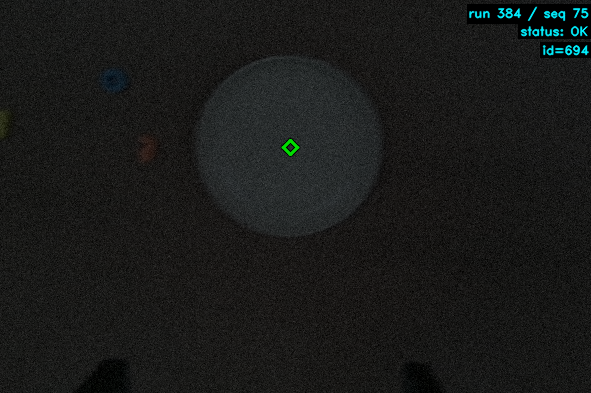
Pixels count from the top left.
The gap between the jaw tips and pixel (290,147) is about thirty-eight centimetres.
